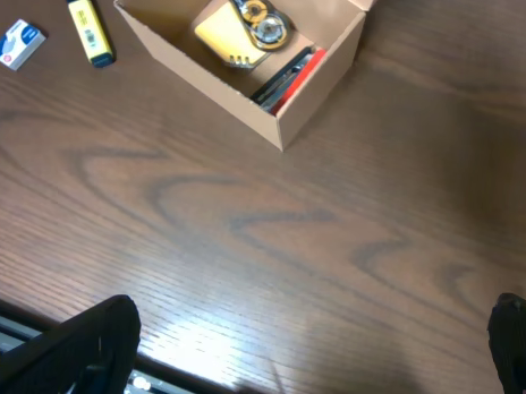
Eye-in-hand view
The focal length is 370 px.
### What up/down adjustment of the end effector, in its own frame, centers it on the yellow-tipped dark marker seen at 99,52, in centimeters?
up 4.0 cm

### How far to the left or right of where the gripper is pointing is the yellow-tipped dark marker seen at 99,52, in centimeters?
left 23.7 cm

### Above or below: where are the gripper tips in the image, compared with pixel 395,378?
above

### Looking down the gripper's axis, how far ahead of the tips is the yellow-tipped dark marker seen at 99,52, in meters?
0.362 m

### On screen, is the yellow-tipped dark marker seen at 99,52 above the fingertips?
yes

